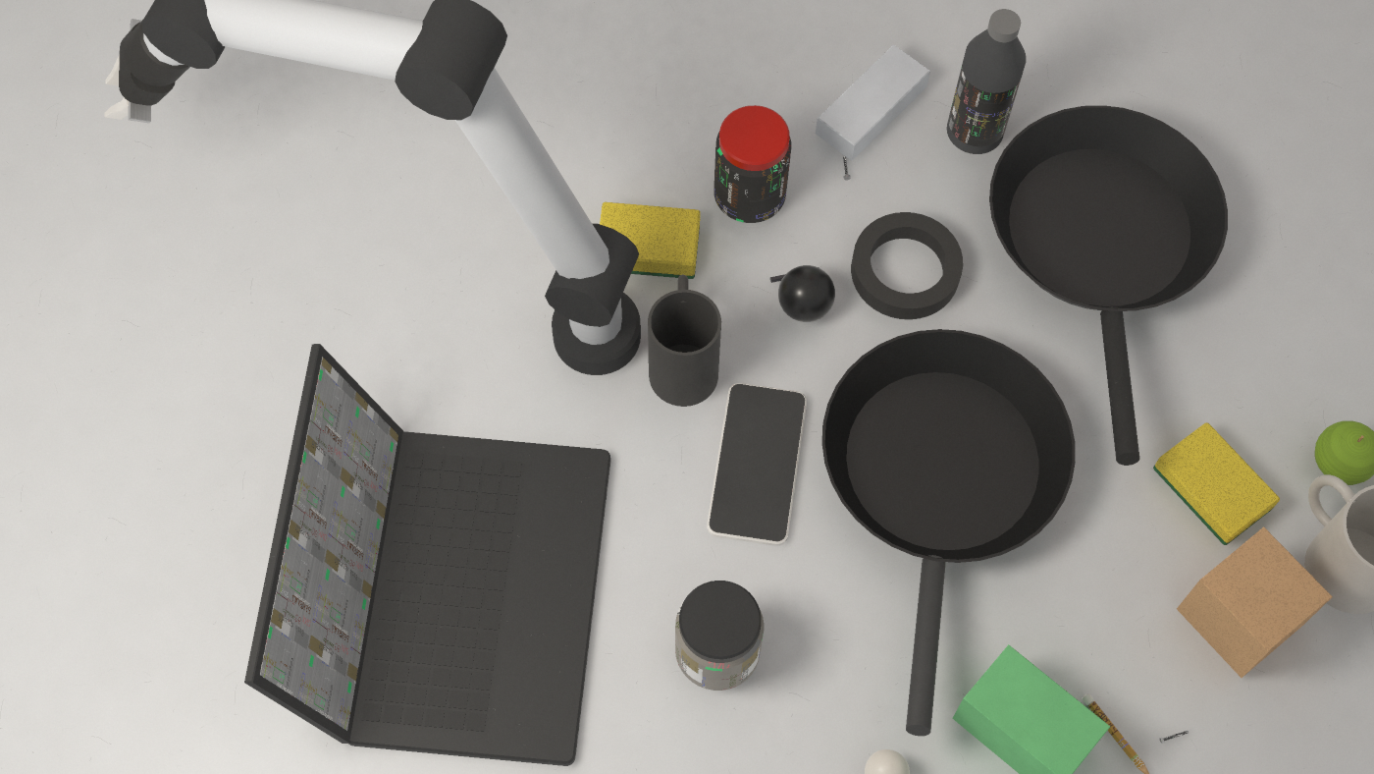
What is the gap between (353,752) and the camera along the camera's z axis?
164.2 cm

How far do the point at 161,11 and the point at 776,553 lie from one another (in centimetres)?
73.1

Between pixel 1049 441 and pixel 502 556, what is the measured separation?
21.00 inches

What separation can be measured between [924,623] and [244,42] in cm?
77.1

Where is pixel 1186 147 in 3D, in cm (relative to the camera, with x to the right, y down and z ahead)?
(51.2, -24.5, 187.4)

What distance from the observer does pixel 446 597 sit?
1.690m

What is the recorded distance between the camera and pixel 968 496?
1748 millimetres

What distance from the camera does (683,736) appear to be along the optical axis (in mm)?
1651

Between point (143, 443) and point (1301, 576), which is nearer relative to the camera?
point (1301, 576)

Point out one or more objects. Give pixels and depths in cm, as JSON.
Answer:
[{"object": "mug", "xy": [1337, 549], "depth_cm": 164.4}]

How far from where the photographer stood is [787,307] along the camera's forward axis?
1797 millimetres

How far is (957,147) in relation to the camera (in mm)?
1918

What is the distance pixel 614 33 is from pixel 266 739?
82.9cm

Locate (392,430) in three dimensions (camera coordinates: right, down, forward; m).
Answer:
(-0.281, 0.042, 1.737)

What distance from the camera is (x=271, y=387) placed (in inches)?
70.60

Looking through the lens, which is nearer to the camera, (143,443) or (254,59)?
(143,443)

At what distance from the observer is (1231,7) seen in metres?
1.998

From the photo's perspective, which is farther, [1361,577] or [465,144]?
[465,144]
